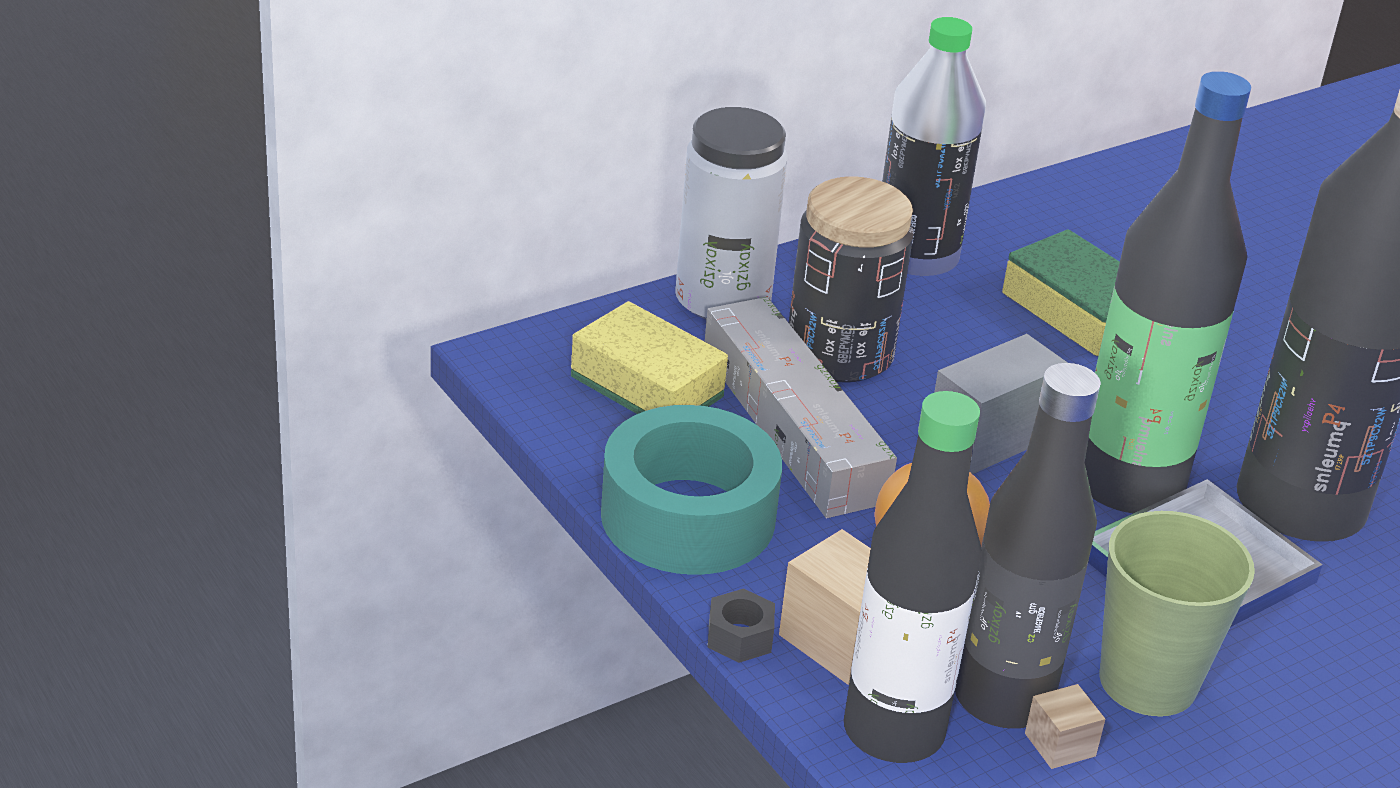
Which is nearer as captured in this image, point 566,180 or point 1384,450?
point 1384,450

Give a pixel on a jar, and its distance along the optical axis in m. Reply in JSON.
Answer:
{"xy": [730, 209], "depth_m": 1.537}

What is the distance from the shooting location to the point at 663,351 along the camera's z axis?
4.930ft

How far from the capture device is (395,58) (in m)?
1.696

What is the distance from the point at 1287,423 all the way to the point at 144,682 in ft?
4.271

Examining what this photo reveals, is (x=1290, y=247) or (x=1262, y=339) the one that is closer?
(x=1262, y=339)

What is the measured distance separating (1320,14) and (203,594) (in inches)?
52.67

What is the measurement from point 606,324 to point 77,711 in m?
0.970

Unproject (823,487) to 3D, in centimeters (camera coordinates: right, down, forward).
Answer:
(8.0, 6.0, 142.3)

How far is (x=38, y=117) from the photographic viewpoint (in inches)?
124.07

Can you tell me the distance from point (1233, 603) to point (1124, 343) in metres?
0.214

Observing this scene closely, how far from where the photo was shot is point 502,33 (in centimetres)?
173.9

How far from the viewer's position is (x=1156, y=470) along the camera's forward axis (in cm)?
143.6

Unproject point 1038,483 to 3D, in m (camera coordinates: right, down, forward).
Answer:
(0.184, 0.049, 1.197)

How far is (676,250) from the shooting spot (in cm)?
197.8

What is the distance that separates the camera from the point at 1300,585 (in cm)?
140.2

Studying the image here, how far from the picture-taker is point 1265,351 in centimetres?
162.4

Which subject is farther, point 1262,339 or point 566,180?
point 566,180
